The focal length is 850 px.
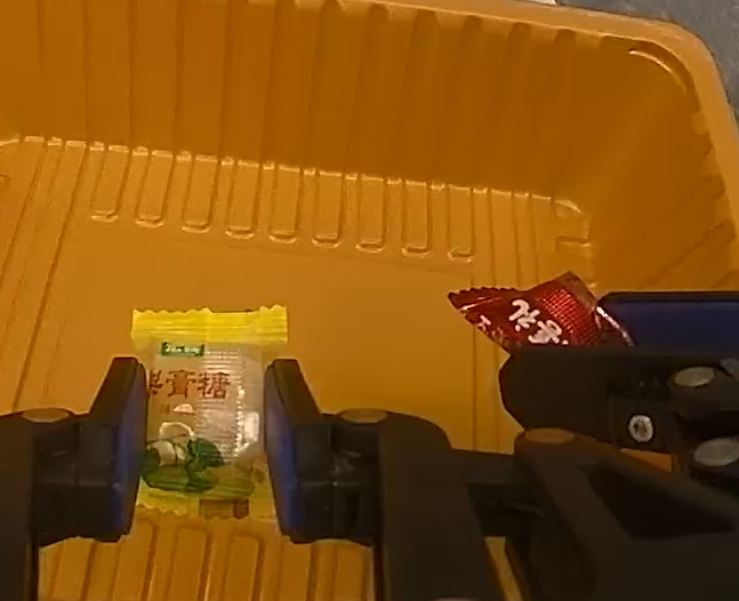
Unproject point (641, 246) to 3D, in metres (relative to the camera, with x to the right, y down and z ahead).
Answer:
(0.090, -0.015, 0.272)

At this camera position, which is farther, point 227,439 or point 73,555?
point 73,555

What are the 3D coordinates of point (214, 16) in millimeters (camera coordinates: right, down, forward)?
(-47, -88, 251)

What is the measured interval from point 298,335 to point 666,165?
13.0 centimetres

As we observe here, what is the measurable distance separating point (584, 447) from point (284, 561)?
0.473 ft

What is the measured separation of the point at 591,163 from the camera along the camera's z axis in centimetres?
29.3

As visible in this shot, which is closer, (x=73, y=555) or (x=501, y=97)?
(x=73, y=555)

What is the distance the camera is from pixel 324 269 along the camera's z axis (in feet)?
0.903

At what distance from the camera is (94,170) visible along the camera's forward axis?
10.98 inches

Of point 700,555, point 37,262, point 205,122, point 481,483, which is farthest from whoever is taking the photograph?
point 205,122

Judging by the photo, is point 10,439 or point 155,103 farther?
point 155,103

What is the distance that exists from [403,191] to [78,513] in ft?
0.706

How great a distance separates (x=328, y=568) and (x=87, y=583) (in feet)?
0.211

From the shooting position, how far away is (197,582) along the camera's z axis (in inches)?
8.50

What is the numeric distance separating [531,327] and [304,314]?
3.89 inches

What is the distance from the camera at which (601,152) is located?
289mm

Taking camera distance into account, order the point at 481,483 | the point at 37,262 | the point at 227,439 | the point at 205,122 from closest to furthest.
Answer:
1. the point at 481,483
2. the point at 227,439
3. the point at 37,262
4. the point at 205,122

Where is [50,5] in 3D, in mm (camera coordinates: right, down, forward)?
(-100, -93, 246)

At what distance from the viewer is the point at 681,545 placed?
2.95 inches

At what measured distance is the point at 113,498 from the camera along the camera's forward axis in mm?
98

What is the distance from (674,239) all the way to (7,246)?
0.212 metres

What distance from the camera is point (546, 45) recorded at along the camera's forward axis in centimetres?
26.1

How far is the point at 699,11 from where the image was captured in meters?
0.827
